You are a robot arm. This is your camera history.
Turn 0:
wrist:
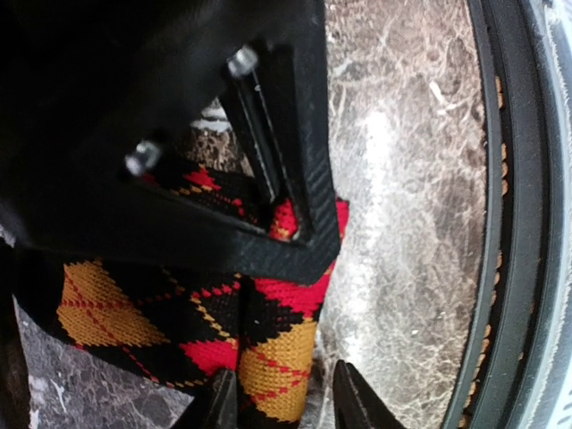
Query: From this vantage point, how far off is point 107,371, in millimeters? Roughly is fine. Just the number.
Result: 104
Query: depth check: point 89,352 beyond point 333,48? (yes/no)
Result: No
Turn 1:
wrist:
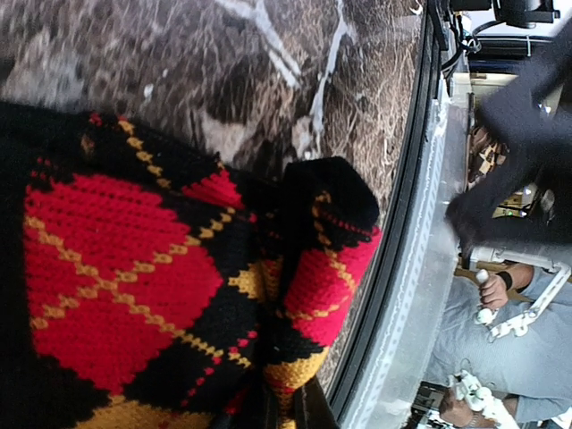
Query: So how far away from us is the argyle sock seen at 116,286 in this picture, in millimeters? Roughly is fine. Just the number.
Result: 48
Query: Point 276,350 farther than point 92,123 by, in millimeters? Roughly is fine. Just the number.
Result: 29
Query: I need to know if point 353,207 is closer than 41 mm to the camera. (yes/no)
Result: No
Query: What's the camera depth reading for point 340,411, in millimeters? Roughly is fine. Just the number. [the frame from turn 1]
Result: 184
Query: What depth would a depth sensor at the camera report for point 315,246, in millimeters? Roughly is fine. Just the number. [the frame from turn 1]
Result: 73
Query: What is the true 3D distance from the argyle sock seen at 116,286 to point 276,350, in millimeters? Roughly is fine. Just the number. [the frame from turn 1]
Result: 45
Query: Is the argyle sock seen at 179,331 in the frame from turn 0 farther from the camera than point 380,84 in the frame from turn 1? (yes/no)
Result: No
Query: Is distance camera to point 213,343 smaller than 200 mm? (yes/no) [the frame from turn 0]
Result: Yes
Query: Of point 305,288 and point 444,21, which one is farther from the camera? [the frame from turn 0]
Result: point 444,21
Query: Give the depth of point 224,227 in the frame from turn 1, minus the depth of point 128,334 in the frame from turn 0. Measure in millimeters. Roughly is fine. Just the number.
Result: -24
